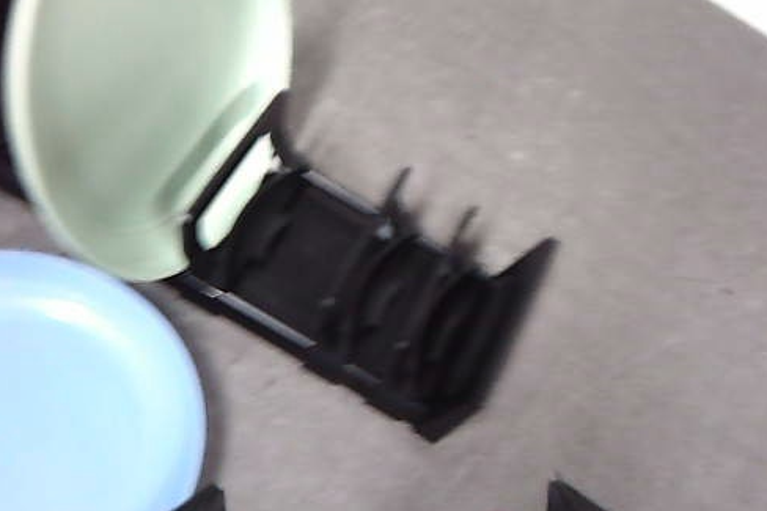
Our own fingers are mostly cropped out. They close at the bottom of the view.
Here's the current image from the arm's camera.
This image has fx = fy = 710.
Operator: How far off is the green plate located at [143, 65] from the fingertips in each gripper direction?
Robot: 4.7 in left / 2.8 in up / 10.8 in forward
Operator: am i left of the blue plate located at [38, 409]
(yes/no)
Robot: no
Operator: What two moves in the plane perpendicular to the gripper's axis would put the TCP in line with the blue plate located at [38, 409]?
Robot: 7.2 in left / 3.9 in down
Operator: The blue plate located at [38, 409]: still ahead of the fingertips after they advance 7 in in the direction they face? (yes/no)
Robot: yes
